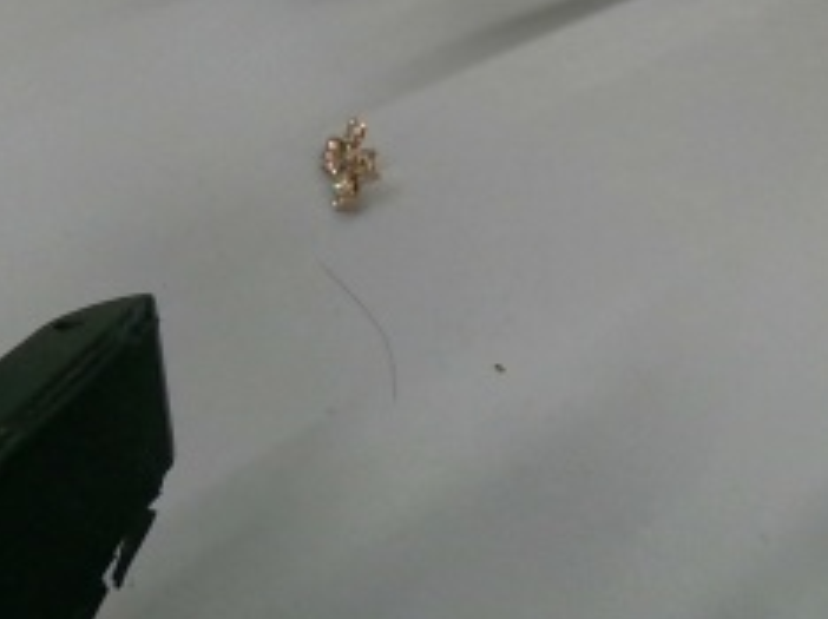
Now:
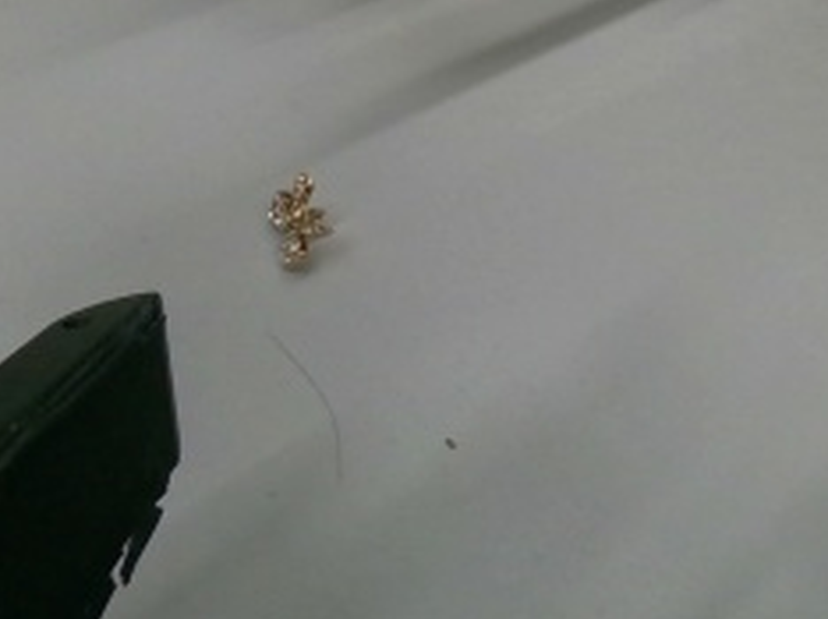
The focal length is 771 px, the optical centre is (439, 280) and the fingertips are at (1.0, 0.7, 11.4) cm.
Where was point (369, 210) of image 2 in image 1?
[415, 159]
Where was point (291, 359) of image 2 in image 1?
[345, 290]
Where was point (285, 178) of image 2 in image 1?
[336, 124]
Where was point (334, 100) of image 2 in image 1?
[379, 59]
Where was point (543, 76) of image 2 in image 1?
[577, 41]
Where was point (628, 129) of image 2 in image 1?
[658, 92]
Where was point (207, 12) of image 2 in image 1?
out of view
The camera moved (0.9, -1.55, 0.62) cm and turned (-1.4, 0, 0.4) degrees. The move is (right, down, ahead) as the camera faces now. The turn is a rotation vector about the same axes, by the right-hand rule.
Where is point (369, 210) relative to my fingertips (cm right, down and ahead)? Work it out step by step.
Same point in image 1: (415, 159)
Lens distortion: small
With the camera's turn undone = (415, 159) rotated by (1.4, 0, -0.4) degrees = (414, 140)
Parallax in y = 140 − 210 = -70 px
Pixels from centre = 140 − 280 = -140 px
Depth = (focal length × move down − pixels from centre × move ahead) / parallax = (771 × (-1.55) − (-140) × 0.62) / (-70) = (-1195.05 − (-86.8)) / (-70) = -1108.25 / (-70) = 15.8 cm
Right of the camera = (x − centre x) × depth / focal length = (369 − 439) × 15.8 / 771 = -1.4 cm
Down from the camera = (y − centre y) × depth / focal length = (210 − 280) × 15.8 / 771 = -1.4 cm
Offset = (right, down, depth) − fingertips = (-1.4, -1.4, 15.8) − (1.0, 0.7, 11.4) = (-2.4, -2.1, 4.4) cm
Between the fingers? no
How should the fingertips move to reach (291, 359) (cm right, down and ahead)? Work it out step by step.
Same point in image 1: (345, 290)
Lens distortion: small
With the camera's turn undone = (345, 290) rotated by (1.4, 0, -0.4) degrees = (345, 272)
Parallax in y = 272 − 359 = -87 px
Pixels from centre = 272 − 280 = -8 px
Depth = (focal length × move down − pixels from centre × move ahead) / parallax = (771 × (-1.55) − (-8) × 0.62) / (-87) = (-1195.05 − (-4.96)) / (-87) = -1190.09 / (-87) = 13.7 cm
Right of the camera = (x − centre x) × depth / focal length = (291 − 439) × 13.7 / 771 = -2.6 cm
Down from the camera = (y − centre y) × depth / focal length = (359 − 280) × 13.7 / 771 = 1.4 cm
Offset = (right, down, depth) − fingertips = (-2.6, 1.4, 13.7) − (1.0, 0.7, 11.4) = (-3.6, 0.7, 2.3) cm
Between the fingers? no
